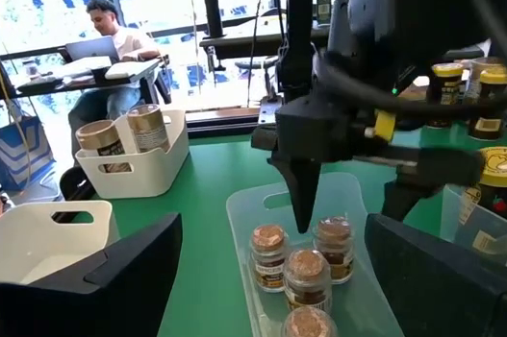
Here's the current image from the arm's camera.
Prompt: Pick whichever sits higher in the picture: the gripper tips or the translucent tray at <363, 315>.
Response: the gripper tips

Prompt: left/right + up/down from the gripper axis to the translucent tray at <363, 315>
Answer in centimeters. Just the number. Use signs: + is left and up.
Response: (-10.5, -16.3)

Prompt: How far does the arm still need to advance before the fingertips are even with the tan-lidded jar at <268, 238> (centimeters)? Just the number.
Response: 15.4

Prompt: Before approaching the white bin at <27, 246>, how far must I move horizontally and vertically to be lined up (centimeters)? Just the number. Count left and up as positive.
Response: (26.6, -15.7)

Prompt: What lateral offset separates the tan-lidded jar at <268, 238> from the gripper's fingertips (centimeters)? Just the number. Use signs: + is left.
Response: -1.9

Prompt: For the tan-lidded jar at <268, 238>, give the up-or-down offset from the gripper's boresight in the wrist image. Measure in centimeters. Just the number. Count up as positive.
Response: -10.0

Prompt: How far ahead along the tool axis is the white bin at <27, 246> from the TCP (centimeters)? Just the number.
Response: 22.5

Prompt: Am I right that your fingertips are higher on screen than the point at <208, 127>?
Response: no

